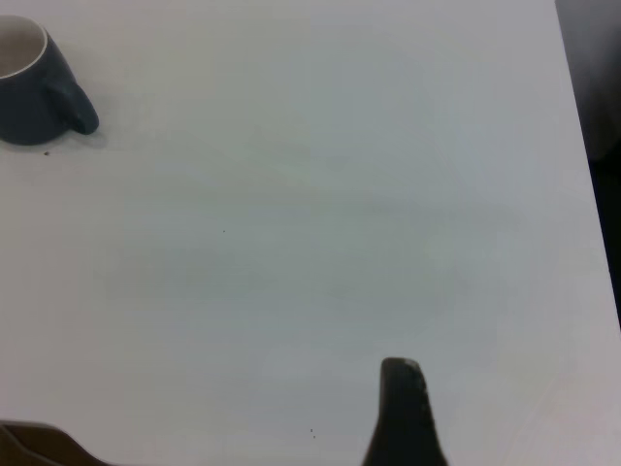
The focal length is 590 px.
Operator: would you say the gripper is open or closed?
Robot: it looks open
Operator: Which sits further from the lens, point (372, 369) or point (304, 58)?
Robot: Point (304, 58).
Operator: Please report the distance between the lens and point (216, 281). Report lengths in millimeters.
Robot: 496 millimeters.
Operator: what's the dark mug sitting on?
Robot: a white tabletop
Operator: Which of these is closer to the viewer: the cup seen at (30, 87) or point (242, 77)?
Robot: The cup seen at (30, 87).
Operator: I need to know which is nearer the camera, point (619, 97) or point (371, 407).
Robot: Point (371, 407).
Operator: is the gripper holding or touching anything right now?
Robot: no, it doesn't look like it's holding or touching anything.
